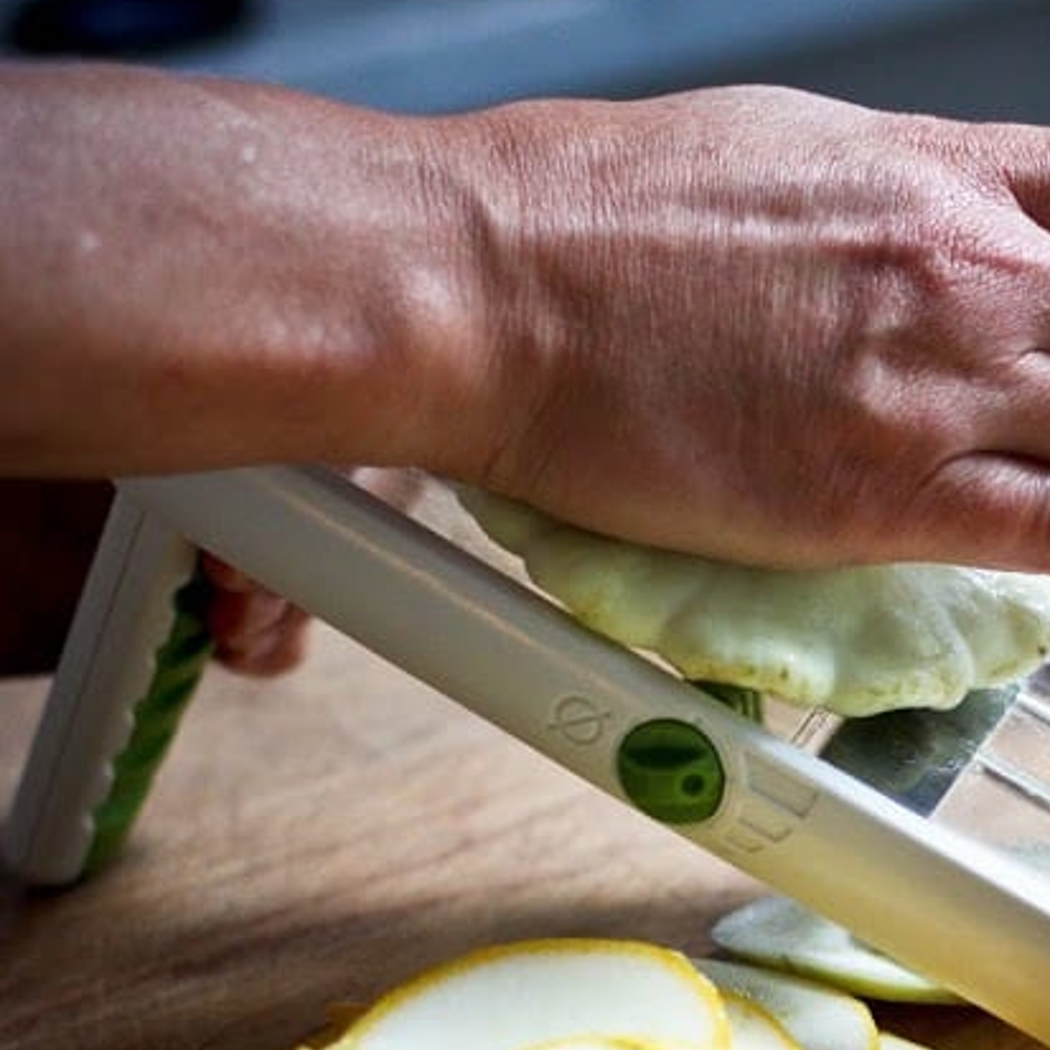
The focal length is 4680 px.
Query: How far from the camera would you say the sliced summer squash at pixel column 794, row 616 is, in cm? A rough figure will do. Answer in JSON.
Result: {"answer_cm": 73}
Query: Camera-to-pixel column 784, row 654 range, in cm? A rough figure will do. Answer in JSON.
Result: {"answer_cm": 72}
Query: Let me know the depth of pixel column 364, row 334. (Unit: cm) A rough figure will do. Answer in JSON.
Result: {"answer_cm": 71}
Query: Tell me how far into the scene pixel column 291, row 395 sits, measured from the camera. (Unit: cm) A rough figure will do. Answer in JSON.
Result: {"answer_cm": 70}
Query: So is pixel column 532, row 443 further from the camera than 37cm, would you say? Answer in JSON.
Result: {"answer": true}
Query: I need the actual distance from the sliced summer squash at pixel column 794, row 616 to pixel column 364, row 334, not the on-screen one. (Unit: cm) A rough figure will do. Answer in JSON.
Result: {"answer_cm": 8}
